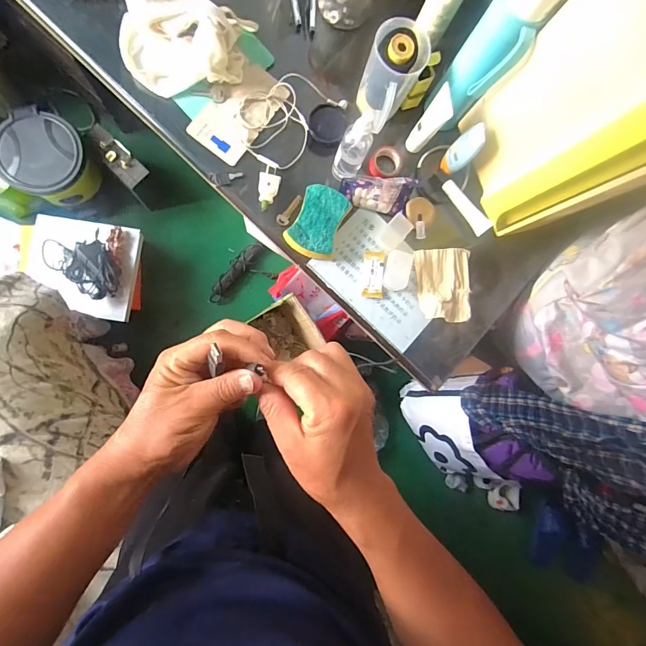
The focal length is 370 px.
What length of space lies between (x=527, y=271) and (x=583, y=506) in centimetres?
53.3

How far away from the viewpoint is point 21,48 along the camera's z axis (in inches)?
47.92

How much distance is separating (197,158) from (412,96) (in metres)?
0.351

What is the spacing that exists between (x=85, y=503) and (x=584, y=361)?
0.584 m

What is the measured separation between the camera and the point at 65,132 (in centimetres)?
103.9

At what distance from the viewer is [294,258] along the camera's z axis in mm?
596

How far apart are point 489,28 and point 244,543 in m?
0.657

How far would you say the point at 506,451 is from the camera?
1128mm

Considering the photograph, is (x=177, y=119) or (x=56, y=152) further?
(x=56, y=152)

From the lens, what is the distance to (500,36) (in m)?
0.448

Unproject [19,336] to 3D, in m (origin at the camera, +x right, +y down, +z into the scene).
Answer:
(-0.596, 0.026, 0.727)

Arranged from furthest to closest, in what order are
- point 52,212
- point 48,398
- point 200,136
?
1. point 52,212
2. point 48,398
3. point 200,136

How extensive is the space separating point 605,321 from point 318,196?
15.58 inches

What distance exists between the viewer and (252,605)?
0.280 m

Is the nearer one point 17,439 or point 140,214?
point 17,439

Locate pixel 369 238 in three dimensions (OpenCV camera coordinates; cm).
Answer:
(7.5, -13.7, 59.9)

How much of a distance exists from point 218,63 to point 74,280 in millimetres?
828

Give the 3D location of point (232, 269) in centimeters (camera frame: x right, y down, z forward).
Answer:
(-32.6, -19.3, 133.5)

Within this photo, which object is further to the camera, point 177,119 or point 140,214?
point 140,214

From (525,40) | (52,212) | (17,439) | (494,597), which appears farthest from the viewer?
(494,597)

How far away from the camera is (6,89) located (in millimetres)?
1245

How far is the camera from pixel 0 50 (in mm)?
1196

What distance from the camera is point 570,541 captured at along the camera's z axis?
1454 millimetres
